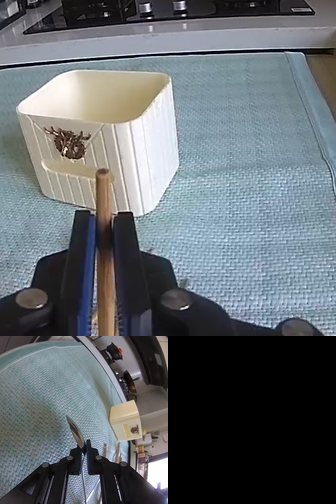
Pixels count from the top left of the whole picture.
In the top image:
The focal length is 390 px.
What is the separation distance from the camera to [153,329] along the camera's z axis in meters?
0.083

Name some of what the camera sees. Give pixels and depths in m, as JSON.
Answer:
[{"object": "holder", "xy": [108, 142], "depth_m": 0.395}]

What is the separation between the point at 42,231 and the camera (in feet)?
1.439

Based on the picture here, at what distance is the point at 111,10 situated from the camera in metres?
1.036

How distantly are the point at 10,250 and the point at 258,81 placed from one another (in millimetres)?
526

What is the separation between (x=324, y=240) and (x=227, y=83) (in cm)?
40.0

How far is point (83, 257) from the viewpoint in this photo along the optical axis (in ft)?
0.333

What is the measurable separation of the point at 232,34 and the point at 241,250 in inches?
21.59

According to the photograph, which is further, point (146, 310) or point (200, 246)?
point (200, 246)

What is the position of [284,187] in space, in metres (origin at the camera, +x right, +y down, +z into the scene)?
(0.143, 0.025, 0.467)

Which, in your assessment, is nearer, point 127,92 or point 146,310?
point 146,310

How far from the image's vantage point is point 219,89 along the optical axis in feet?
2.313

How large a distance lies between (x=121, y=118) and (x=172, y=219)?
0.499 ft

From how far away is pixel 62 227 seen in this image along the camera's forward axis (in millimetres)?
443

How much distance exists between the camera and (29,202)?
492 mm

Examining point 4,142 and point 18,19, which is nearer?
point 4,142

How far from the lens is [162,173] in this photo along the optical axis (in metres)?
0.465

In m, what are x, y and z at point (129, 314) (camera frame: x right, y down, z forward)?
(-0.008, 0.033, 0.084)
